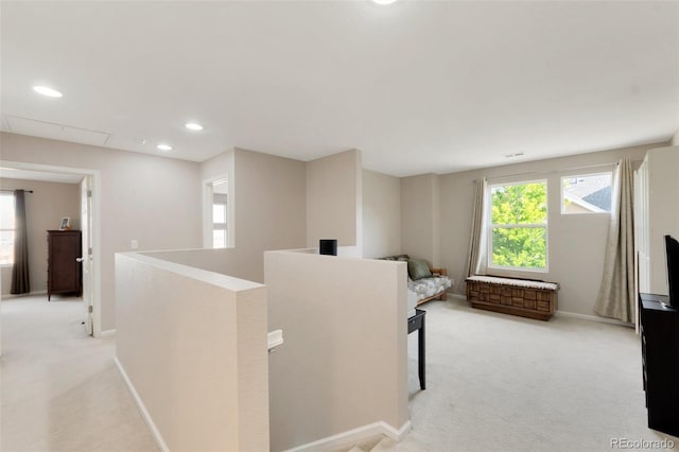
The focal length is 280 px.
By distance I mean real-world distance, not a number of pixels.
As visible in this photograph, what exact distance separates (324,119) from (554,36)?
6.16ft

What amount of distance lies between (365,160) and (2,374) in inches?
192

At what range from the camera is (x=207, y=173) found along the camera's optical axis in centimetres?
441

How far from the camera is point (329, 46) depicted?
1714 millimetres

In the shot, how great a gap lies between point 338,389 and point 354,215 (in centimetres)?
221

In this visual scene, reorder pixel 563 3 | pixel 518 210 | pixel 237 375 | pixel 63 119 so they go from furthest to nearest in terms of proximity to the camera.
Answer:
pixel 518 210, pixel 63 119, pixel 563 3, pixel 237 375

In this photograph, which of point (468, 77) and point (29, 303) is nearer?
point (468, 77)

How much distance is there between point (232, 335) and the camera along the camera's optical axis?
39.5 inches

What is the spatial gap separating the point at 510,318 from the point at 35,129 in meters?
6.70

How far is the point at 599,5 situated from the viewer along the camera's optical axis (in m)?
1.41

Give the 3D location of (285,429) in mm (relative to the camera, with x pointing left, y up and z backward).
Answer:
(514, -1947, -2703)

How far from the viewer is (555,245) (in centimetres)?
464

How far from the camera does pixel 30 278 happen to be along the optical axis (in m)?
5.80

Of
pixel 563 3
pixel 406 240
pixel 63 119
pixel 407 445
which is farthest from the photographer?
pixel 406 240

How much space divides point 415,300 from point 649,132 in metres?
3.56

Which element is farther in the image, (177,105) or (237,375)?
(177,105)

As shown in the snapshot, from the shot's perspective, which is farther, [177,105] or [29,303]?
[29,303]

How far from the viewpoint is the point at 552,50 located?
5.78ft

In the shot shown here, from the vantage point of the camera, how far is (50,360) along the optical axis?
2.94m

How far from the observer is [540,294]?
4.29 meters

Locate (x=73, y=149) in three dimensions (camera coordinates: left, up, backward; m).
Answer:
(3.33, 0.96, -3.54)

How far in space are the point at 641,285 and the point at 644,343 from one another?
1922 millimetres

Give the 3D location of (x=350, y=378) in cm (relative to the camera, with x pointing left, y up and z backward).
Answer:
(-9, -121, -224)
